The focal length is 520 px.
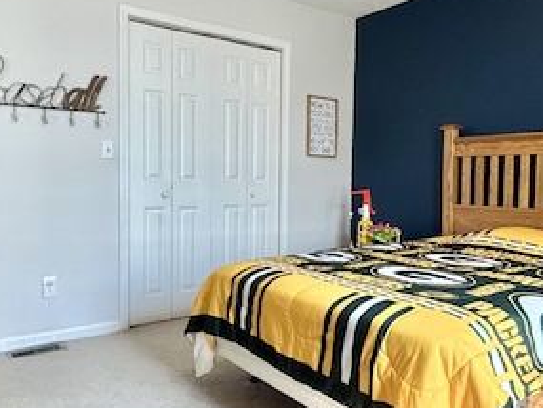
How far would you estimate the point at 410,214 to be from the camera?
13.6 feet

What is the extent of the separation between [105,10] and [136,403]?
7.81 feet

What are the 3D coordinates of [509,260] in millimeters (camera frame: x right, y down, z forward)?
(1234, 290, 2574)

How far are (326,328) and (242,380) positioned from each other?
1.02 metres

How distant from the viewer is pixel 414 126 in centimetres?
410

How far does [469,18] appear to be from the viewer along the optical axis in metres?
3.65

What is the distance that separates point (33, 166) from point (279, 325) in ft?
6.53

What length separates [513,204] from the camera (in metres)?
3.33

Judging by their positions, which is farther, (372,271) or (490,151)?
(490,151)

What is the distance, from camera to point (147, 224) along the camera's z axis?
145 inches

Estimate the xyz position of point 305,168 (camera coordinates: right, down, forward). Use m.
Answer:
(0.31, -0.30, 4.41)

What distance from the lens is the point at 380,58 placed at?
14.4 ft

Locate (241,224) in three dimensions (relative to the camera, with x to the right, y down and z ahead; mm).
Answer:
(-221, 161, 4124)

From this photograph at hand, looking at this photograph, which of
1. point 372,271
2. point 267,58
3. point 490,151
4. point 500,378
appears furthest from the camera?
point 267,58

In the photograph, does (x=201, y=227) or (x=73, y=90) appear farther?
(x=201, y=227)

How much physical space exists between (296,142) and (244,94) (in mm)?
600

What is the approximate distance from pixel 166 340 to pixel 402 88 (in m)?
2.64

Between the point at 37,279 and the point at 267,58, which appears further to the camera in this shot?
the point at 267,58

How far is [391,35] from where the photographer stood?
4.26 metres

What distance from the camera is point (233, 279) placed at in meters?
2.35

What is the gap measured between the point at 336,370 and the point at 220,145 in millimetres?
2510

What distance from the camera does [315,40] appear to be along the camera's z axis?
4.38m

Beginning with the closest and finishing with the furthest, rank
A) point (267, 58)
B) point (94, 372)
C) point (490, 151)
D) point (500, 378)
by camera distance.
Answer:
point (500, 378)
point (94, 372)
point (490, 151)
point (267, 58)
